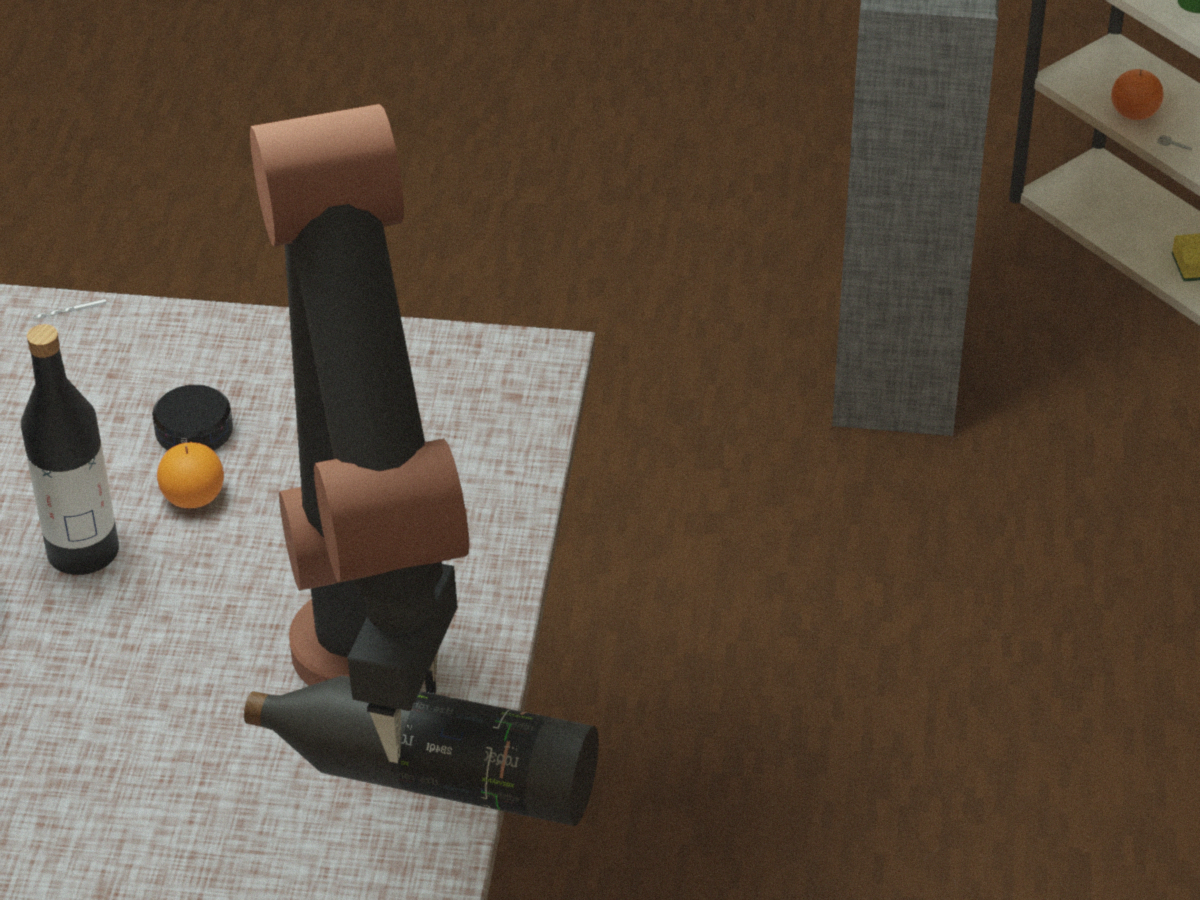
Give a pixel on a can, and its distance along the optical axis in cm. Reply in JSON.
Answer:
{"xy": [192, 417], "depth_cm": 310.5}

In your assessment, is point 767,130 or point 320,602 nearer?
point 320,602

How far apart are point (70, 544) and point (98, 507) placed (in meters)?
0.052

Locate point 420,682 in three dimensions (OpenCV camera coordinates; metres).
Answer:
(-0.151, 0.195, 2.412)

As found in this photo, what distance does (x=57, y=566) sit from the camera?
2.986 meters

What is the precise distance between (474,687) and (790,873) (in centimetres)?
91.9

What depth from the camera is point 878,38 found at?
3.756 m

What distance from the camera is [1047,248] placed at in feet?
14.898

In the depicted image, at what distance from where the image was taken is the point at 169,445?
3.104m

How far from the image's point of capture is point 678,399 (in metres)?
4.295

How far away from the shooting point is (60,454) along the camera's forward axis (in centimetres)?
286.5

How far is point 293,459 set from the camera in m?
3.108

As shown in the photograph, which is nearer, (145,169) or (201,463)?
(201,463)

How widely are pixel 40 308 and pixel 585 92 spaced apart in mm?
1729

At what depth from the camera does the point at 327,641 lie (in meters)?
2.848

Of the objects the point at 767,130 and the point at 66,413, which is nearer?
the point at 66,413

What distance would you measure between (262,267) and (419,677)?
7.223ft

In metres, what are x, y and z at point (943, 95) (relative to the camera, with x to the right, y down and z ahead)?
(0.455, -0.470, 3.806)
